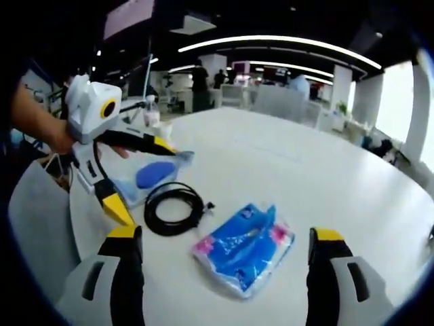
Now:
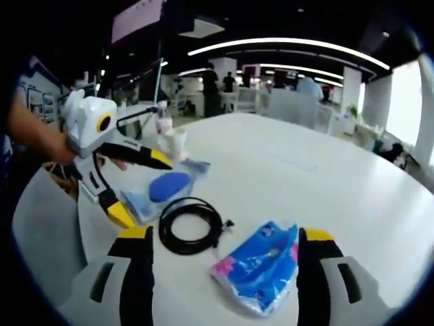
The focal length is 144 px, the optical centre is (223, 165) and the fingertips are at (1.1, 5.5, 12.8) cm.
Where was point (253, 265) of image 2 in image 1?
[232, 244]
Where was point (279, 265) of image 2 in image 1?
[258, 245]
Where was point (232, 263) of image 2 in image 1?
[212, 243]
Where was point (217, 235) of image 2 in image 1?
[198, 217]
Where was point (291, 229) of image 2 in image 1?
[270, 210]
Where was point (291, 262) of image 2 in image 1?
[272, 243]
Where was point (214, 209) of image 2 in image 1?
[196, 193]
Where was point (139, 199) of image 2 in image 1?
[126, 186]
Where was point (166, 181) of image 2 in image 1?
[152, 170]
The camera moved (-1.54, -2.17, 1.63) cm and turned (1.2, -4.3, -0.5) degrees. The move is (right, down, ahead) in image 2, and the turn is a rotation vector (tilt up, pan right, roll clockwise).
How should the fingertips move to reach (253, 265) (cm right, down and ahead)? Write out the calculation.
Match in image 1: (232, 244)
Lens distortion: too large to triangulate
Estimated depth ≈ 16.0 cm
Right of the camera ≈ 4.1 cm
Down from the camera ≈ 13.7 cm
Offset = (right, down, depth) − fingertips = (4.1, 13.7, 16.0) − (1.1, 5.5, 12.8) = (3.0, 8.2, 3.2) cm
Between the fingers? no
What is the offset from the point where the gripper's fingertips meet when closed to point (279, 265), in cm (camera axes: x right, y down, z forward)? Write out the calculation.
Match in image 1: (258, 245)
Lens distortion: too large to triangulate
Estimated depth ≈ 14.3 cm
Right of the camera ≈ 7.3 cm
Down from the camera ≈ 13.1 cm
Offset = (right, down, depth) − fingertips = (7.3, 13.1, 14.3) − (1.1, 5.5, 12.8) = (6.2, 7.6, 1.5) cm
Between the fingers? no
